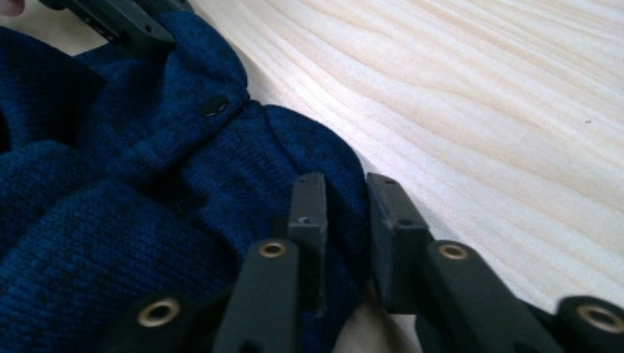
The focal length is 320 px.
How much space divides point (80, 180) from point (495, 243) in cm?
12.4

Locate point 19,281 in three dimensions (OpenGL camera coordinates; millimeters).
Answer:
(-56, -20, -62)

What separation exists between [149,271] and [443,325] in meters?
0.06

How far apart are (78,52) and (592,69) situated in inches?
10.16

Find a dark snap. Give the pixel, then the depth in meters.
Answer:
(215, 103), 0.113 meters

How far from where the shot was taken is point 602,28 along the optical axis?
0.14 meters

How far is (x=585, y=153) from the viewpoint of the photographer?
113mm

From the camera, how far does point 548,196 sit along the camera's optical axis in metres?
0.11

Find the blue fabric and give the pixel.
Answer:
(149,199)

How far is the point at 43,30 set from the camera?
0.20 m

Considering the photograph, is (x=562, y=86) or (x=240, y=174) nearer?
(x=240, y=174)

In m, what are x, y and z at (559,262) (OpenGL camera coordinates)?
(0.078, -0.027, -0.099)

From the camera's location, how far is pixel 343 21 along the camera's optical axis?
0.534 ft

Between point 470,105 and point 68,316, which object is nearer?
point 68,316

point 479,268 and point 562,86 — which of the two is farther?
point 562,86

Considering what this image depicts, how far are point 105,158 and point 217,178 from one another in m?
0.04

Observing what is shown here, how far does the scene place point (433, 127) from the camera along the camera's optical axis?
128 millimetres

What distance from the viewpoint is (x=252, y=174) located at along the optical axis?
100 mm

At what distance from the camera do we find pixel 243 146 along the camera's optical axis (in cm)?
10.5
